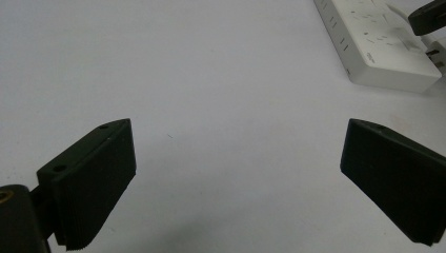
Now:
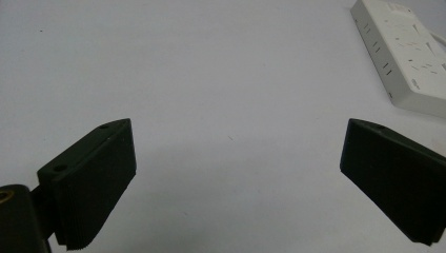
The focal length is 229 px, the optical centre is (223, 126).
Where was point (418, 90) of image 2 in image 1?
[373, 64]
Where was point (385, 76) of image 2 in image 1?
[342, 52]
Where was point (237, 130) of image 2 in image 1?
[179, 126]
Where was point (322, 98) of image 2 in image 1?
[276, 82]
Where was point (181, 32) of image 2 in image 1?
[117, 22]
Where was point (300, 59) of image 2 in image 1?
[252, 42]
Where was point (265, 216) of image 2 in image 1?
[210, 219]
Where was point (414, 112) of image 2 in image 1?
[373, 87]
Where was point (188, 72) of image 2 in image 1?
[124, 66]
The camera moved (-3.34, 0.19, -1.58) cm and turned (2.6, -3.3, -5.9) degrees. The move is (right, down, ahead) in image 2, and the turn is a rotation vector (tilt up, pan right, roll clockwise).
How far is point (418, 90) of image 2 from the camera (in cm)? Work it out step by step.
In image 1: (373, 64)
Lens distortion: small
Without the rotation = (373, 64) rotated by (-2.6, 3.3, 5.9) degrees = (396, 90)
Disparity in x = 396 − 418 = -22 px
Pixels from centre = 396 − 223 = 173 px
Depth = (focal length × move right − pixels from centre × move ahead) / disparity = (229 × (-3.34) − 173 × (-1.58)) / (-22) = (-764.86 − (-273.34)) / (-22) = -491.52 / (-22) = 22.3 cm
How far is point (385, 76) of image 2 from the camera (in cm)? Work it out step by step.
In image 1: (342, 52)
Lens distortion: small
Without the rotation = (342, 52) rotated by (-2.6, 3.3, 5.9) degrees = (364, 75)
Disparity in x = 364 − 385 = -21 px
Pixels from centre = 364 − 223 = 141 px
Depth = (focal length × move right − pixels from centre × move ahead) / disparity = (229 × (-3.34) − 141 × (-1.58)) / (-21) = (-764.86 − (-222.78)) / (-21) = -542.08 / (-21) = 25.8 cm
